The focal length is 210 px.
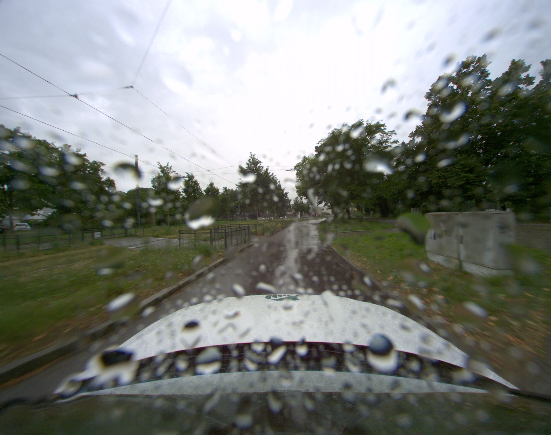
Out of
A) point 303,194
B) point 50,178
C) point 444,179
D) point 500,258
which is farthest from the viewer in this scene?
point 303,194

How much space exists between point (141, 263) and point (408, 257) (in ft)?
26.4

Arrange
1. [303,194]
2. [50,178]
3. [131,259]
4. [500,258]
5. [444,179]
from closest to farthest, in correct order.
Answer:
1. [500,258]
2. [131,259]
3. [444,179]
4. [50,178]
5. [303,194]

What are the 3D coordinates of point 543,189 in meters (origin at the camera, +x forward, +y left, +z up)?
(18.23, -23.35, 2.38)

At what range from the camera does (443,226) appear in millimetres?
5275

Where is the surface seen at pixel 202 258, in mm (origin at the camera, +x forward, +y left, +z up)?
(6858, 2553, -1394)

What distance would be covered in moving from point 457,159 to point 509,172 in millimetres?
3897

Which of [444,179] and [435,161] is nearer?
[444,179]

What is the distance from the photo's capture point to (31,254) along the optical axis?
358 inches

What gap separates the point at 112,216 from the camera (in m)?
29.5

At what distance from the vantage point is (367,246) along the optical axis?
8052 mm

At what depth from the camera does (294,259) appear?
7.45 metres

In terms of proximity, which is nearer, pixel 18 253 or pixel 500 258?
pixel 500 258

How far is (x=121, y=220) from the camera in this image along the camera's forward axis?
3038 centimetres

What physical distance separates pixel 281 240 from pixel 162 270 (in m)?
8.73

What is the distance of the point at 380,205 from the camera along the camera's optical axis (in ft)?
145

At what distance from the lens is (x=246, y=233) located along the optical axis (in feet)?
39.9

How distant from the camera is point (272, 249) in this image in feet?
32.3

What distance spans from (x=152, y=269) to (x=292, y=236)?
36.8 ft

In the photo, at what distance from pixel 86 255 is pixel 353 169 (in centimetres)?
2172

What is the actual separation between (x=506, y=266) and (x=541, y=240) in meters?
5.52

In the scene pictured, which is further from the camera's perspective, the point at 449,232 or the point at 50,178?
the point at 50,178

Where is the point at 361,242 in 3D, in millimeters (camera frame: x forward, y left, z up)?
(9520, -3808, -1171)
